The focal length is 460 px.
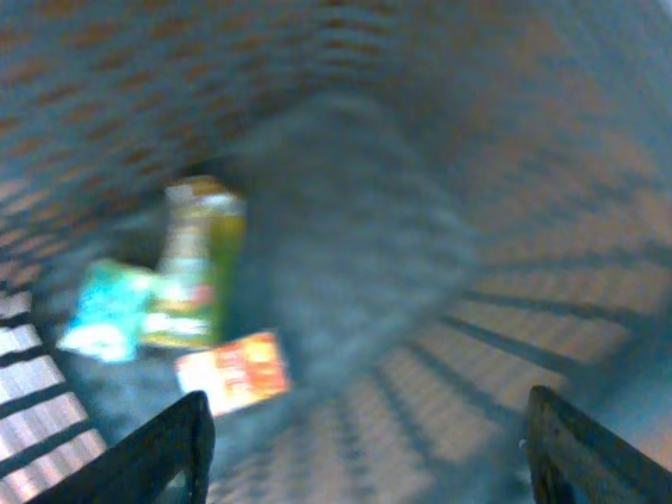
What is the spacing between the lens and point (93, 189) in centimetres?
35.5

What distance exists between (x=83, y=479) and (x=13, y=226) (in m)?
0.333

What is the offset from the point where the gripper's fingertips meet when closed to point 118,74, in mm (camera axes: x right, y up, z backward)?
(-133, 137, -178)

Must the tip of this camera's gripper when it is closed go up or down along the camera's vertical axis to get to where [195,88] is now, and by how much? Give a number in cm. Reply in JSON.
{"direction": "up", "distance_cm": 14.7}

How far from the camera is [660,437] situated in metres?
0.418

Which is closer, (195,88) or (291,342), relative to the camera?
(195,88)

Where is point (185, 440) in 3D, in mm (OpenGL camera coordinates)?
(-27, -34, -84)

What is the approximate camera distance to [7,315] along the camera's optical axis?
1.253ft

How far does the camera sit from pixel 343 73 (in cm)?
39.6

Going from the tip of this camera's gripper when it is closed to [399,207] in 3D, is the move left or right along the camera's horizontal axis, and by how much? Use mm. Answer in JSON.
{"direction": "right", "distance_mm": 52}

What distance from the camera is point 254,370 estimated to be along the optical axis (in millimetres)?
378

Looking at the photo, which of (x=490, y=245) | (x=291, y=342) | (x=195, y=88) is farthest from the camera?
(x=291, y=342)

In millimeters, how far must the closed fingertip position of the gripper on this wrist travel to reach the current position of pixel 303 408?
317

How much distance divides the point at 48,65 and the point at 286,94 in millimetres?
192

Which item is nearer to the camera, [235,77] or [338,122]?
[235,77]

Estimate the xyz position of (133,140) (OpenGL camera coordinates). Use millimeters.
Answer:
(-142, 79, -333)

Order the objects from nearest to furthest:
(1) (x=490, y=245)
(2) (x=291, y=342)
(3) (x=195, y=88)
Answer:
(3) (x=195, y=88) → (1) (x=490, y=245) → (2) (x=291, y=342)

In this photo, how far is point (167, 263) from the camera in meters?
0.407

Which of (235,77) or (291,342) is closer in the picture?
(235,77)

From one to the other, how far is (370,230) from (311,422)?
172 millimetres

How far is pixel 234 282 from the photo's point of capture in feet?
1.333

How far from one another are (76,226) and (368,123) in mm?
260

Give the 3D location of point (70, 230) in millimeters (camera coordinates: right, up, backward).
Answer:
(-212, 17, -381)

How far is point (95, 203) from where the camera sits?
372 millimetres

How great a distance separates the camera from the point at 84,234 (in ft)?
1.312

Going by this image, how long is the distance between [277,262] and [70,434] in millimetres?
214

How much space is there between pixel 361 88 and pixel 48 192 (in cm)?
25.8
